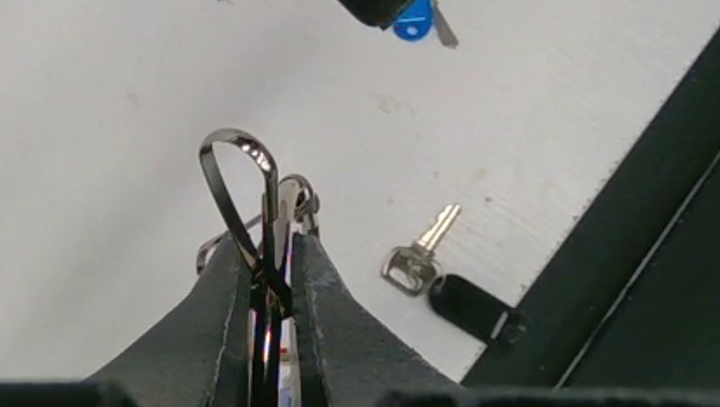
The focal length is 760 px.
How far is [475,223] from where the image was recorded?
0.388 metres

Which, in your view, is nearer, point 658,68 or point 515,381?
point 515,381

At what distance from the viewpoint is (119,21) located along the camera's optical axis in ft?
1.398

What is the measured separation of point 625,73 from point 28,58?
0.334m

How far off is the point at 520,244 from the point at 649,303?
2.57 inches

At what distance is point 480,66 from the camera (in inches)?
16.31

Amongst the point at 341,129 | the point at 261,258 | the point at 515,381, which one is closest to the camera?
the point at 261,258

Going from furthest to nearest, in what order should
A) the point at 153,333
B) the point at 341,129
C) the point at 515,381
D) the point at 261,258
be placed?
the point at 341,129 → the point at 515,381 → the point at 261,258 → the point at 153,333

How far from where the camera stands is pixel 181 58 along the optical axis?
1.374ft

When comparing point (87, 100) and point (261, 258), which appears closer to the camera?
point (261, 258)

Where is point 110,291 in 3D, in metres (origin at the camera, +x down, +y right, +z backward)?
(0.045, -0.128, -0.378)

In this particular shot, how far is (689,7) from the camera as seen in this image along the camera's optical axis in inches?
16.65

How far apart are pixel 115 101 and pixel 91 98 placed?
0.015m

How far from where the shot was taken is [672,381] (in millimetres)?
366

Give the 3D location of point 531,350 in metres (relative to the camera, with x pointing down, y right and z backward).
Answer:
(0.069, 0.080, -0.372)

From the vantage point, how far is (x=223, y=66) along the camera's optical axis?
1.366 ft

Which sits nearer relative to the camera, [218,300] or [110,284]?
[218,300]

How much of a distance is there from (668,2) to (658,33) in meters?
0.021

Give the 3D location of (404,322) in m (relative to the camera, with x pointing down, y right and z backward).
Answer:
(0.057, 0.020, -0.373)

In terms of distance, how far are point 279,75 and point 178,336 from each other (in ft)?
1.099

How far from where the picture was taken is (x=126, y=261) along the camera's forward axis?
1.256 ft

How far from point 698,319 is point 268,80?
24.6 centimetres

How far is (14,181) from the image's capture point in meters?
0.397
